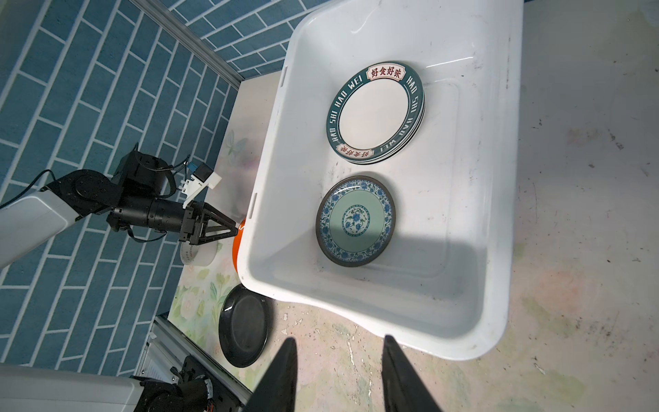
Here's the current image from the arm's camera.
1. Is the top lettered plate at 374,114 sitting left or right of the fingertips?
For the top lettered plate at 374,114, it's right.
